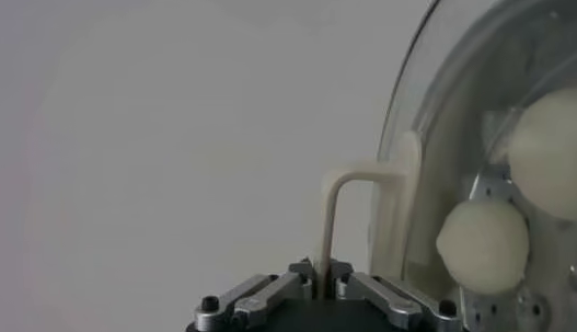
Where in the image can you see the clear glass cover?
(426, 105)

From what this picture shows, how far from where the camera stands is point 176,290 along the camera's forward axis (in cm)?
54.6

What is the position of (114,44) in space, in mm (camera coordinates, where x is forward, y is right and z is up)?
(469, -220, 154)

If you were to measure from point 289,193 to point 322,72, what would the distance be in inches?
6.92

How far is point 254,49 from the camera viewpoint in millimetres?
479

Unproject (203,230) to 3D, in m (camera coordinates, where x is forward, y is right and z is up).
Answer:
(0.528, -0.124, -0.094)

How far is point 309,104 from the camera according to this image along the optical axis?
50.0cm

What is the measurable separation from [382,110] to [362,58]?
76 mm

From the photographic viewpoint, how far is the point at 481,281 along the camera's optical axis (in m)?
0.249

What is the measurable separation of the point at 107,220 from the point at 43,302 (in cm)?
15.9

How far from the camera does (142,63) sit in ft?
1.560

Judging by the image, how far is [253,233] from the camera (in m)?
0.537

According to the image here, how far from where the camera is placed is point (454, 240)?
0.873ft

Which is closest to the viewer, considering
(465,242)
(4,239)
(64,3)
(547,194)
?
(547,194)

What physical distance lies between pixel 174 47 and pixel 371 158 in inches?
12.04

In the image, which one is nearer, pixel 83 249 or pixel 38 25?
pixel 38 25

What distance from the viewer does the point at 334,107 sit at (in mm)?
503
